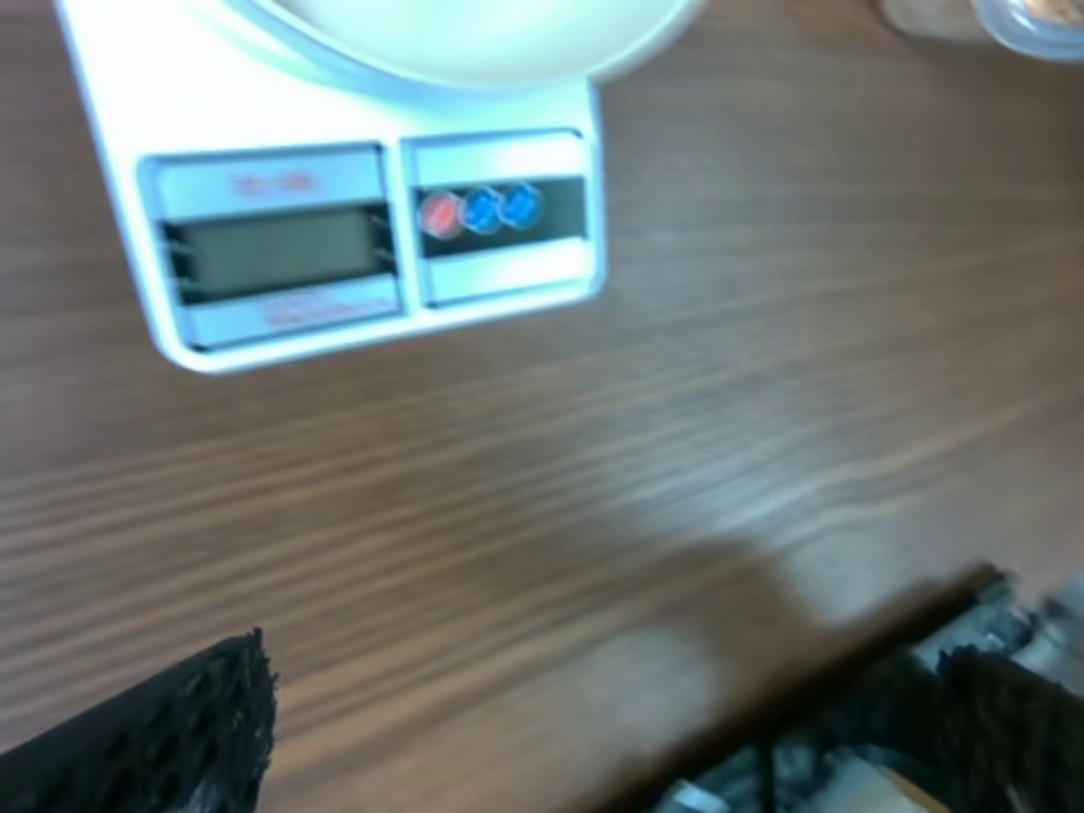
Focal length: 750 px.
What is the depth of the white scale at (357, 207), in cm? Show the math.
Physical span ~ 15.3 cm
Opposite edges: (113, 192), (594, 96)
Span in pixels = sqrt((594 - 113)**2 + (192 - 96)**2) = 490 px
Distance from the camera = focal length * physical span / span in pixels = 750 * 15.3 / 490 = 23.4 cm
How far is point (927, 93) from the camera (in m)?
0.399
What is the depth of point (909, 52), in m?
0.384
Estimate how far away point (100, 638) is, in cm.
23.3
